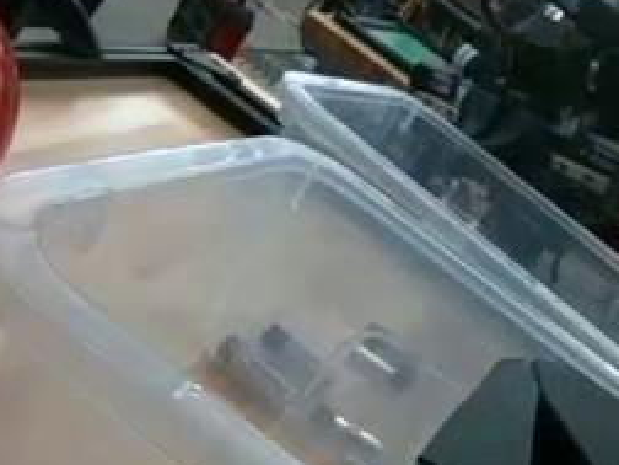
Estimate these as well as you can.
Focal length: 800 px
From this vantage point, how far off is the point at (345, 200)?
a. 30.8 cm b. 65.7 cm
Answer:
a
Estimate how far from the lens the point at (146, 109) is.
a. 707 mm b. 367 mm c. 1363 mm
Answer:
a
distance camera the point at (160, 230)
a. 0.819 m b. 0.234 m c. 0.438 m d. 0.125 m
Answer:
b
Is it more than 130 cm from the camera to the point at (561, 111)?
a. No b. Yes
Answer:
a
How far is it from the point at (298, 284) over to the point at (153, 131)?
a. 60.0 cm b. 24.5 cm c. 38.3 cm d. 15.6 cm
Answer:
c
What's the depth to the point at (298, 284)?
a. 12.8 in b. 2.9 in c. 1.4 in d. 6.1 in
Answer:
a
